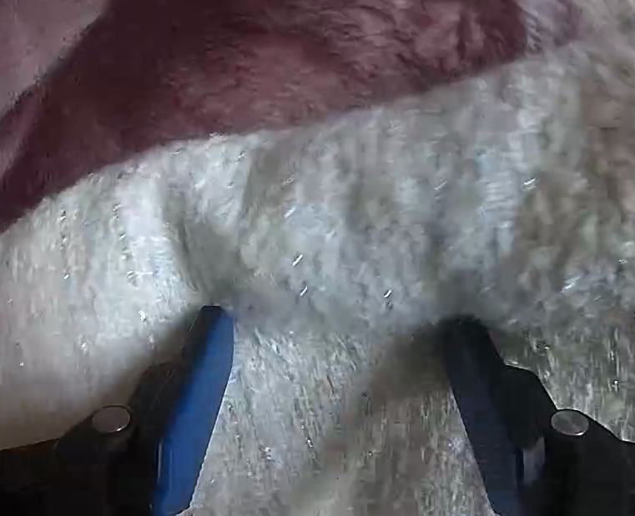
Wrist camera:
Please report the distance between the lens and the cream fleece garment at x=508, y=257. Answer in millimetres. 103 mm or so.
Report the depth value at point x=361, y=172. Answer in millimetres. The depth is 111 mm.
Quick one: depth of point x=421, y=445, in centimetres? Close to 11.2 cm.
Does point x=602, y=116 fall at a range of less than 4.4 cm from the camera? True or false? False
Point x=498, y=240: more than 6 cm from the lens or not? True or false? True
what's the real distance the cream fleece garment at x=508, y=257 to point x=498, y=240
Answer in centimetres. I get 0.4 cm.
